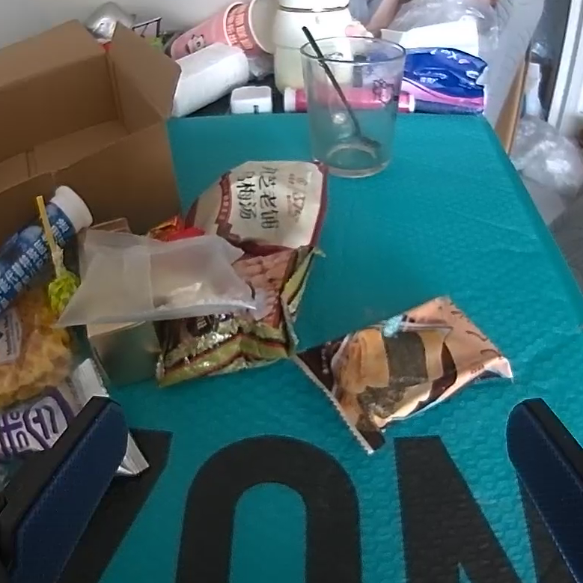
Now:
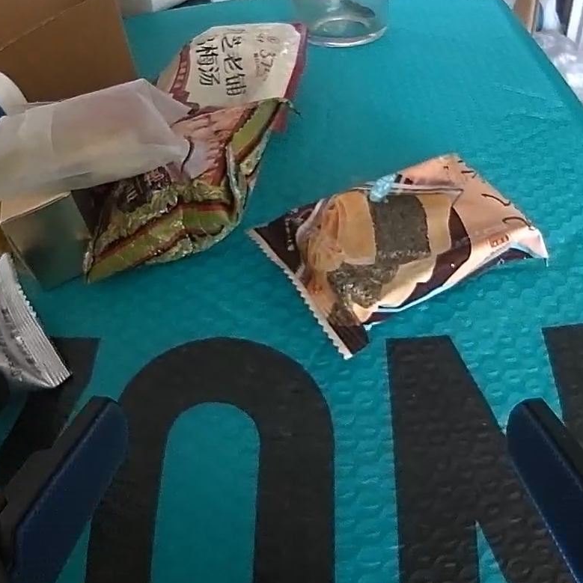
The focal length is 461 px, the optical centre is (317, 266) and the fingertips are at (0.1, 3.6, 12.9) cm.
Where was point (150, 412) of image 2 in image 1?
[218, 492]
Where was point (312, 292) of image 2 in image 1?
[344, 406]
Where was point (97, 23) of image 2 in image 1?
[150, 150]
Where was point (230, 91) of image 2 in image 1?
[264, 225]
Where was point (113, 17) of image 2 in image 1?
[163, 146]
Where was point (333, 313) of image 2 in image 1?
[359, 421]
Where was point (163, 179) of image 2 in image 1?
[228, 315]
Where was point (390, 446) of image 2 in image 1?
[398, 513]
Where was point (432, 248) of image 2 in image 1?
[429, 375]
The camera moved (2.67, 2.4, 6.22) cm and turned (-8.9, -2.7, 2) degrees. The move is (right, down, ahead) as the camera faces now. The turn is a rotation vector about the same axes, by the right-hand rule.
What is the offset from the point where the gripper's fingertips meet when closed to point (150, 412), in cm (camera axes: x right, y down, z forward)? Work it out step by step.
In image 1: (218, 492)
Lens distortion: noticeable, but triangulation still works here
Corrected for the turn = (218, 492) rotated by (8.9, 2.7, -2) degrees = (252, 410)
Shift in x = 252 - 150 = 102 px
Pixels from centre = 252 - 317 = -65 px
Depth = (focal length * move right - pixels from centre * move ahead) / shift = (461 * 2.67 - (-65) * 6.22) / 102 = (1230.87 - (-404.3)) / 102 = 1635.17 / 102 = 16.0 cm
Right of the camera: about -6.3 cm
Down from the camera: about 5.5 cm
From the fingertips = (right, down, depth) - fingertips = (-6.3, 5.5, 16.0) - (0.1, 3.6, 12.9) = (-6.4, 1.9, 3.1) cm
Between the fingers? no
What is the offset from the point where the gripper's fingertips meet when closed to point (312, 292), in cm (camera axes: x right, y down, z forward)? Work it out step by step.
In image 1: (344, 406)
Lens distortion: small
Corrected for the turn = (344, 406) rotated by (8.9, 2.7, -2) degrees = (368, 330)
Shift in x = 368 - 312 = 56 px
Pixels from centre = 368 - 317 = 51 px
Depth = (focal length * move right - pixels from centre * move ahead) / shift = (461 * 2.67 - 51 * 6.22) / 56 = (1230.87 - 317.22) / 56 = 913.65 / 56 = 16.3 cm
Right of the camera = (x - centre x) * depth / focal length = (312 - 317) * 16.3 / 461 = -0.2 cm
Down from the camera = (y - centre y) * depth / focal length = (292 - 266) * 16.3 / 461 = 0.9 cm
From the fingertips = (right, down, depth) - fingertips = (-0.2, 0.9, 16.3) - (0.1, 3.6, 12.9) = (-0.3, -2.7, 3.4) cm
Between the fingers? no
